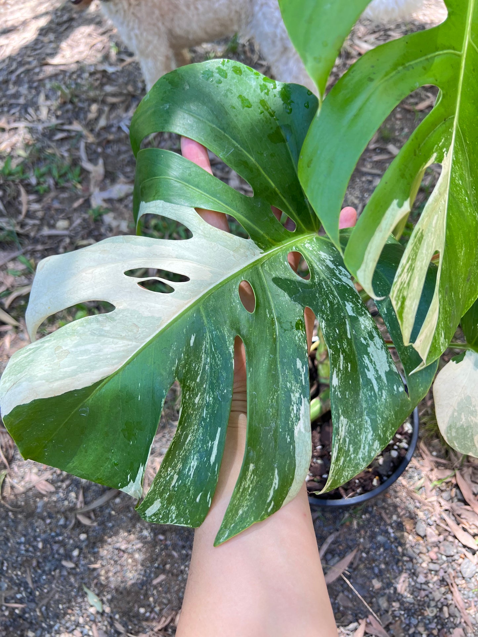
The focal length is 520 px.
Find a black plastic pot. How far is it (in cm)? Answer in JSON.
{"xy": [381, 488], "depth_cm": 46.5}
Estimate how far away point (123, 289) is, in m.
0.31
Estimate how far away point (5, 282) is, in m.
0.62
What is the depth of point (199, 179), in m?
0.35
